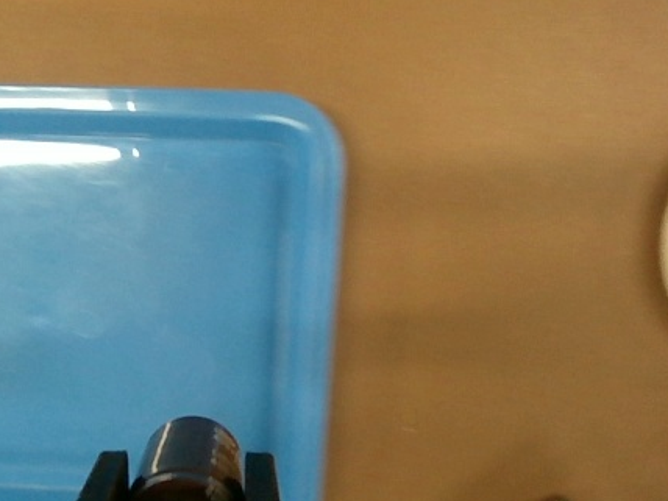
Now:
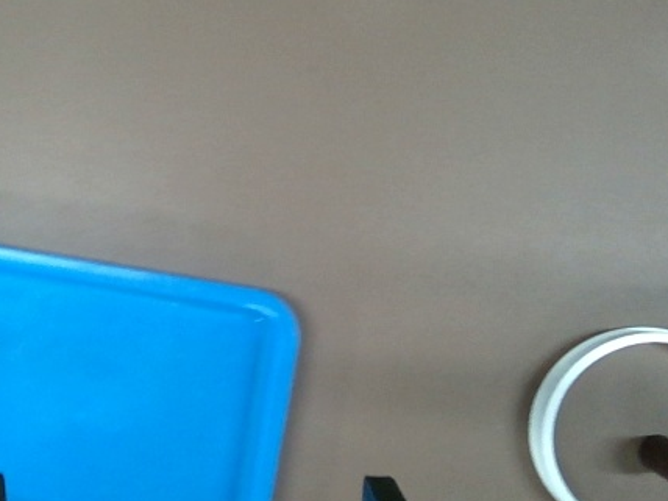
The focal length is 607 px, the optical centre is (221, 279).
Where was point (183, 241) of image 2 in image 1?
[152, 39]
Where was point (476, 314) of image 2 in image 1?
[586, 95]
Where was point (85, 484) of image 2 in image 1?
[62, 412]
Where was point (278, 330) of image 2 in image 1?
[313, 146]
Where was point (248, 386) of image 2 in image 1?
[273, 242]
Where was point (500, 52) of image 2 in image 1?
out of view
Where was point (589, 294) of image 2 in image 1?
out of view
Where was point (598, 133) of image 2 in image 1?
out of view
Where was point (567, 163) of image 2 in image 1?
out of view
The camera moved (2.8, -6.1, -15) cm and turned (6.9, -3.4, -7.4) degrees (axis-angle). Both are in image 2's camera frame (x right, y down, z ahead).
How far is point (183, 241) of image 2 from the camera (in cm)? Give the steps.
Same point in image 1: (152, 39)
Lens distortion: small
Corrected for the turn = (152, 39) rotated by (-6.9, 3.4, 7.4) degrees = (216, 116)
Parallax in y = 116 - 241 = -125 px
Pixels from centre = 116 - 279 = -163 px
Depth = (focal length * move down - pixels from centre * move ahead) / parallax = (607 * (-6.1) - (-163) * (-15)) / (-125) = (-3702.7 - 2445) / (-125) = -6147.7 / (-125) = 49.2 cm
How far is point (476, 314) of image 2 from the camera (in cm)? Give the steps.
Same point in image 1: (586, 95)
Lens distortion: small
Corrected for the turn = (586, 95) rotated by (-6.9, 3.4, 7.4) degrees = (644, 218)
Parallax in x = 644 - 476 = 168 px
Pixels from centre = 644 - 221 = 423 px
Depth = (focal length * move right - pixels from centre * move ahead) / parallax = (607 * 2.8 - 423 * (-15)) / 168 = (1699.6 - (-6345)) / 168 = 8044.6 / 168 = 47.9 cm
